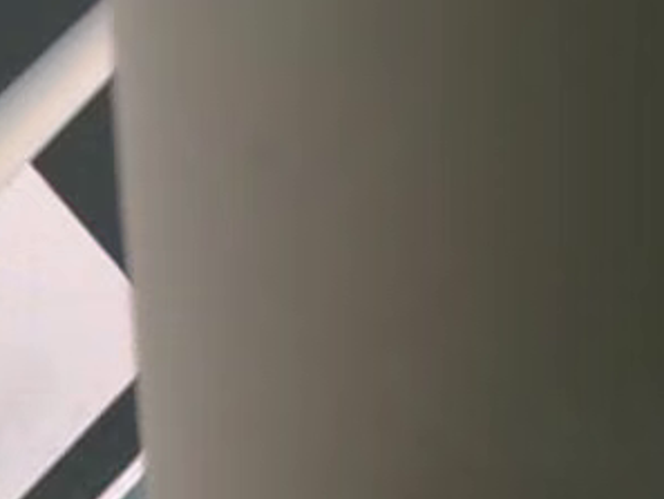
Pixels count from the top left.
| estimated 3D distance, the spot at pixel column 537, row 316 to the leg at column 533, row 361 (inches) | 0.1 |
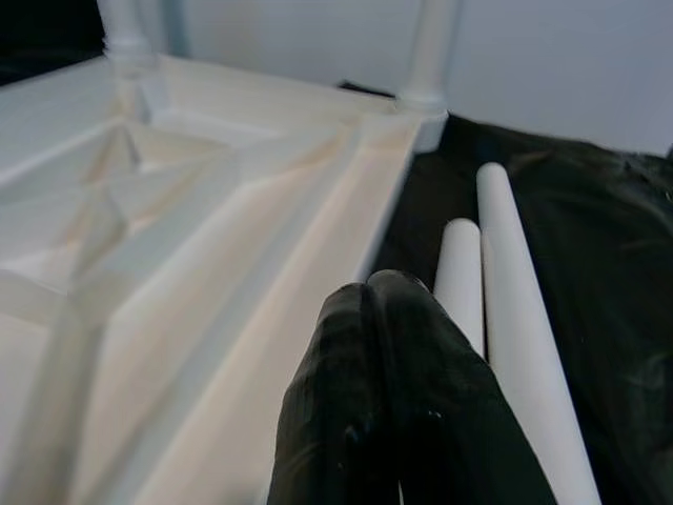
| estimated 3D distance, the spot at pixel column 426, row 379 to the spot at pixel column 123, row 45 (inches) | 17.6 |
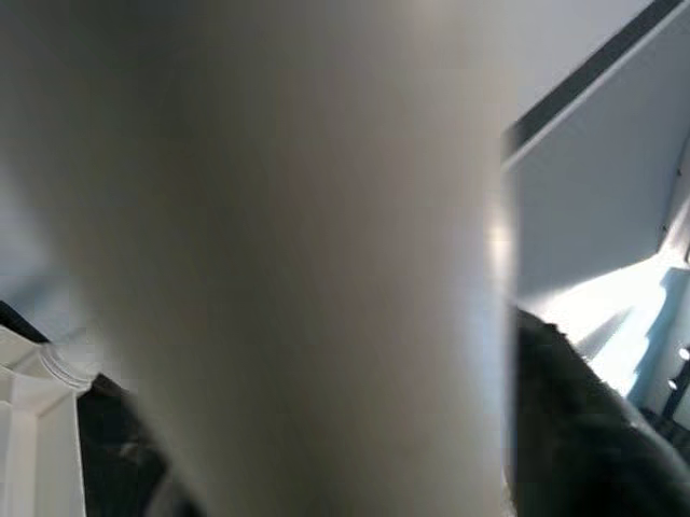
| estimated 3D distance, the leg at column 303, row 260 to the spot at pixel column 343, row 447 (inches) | 1.5 |
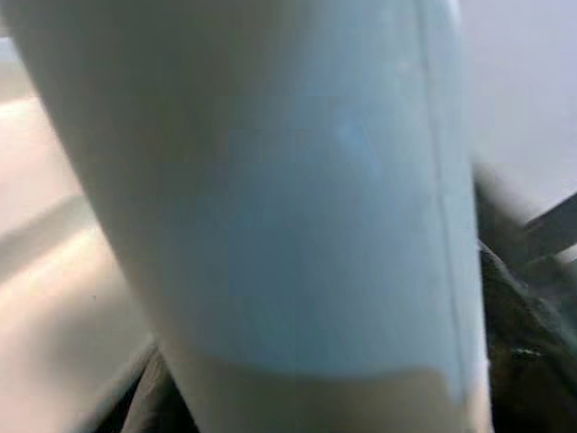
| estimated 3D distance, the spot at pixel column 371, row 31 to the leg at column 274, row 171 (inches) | 0.9 |
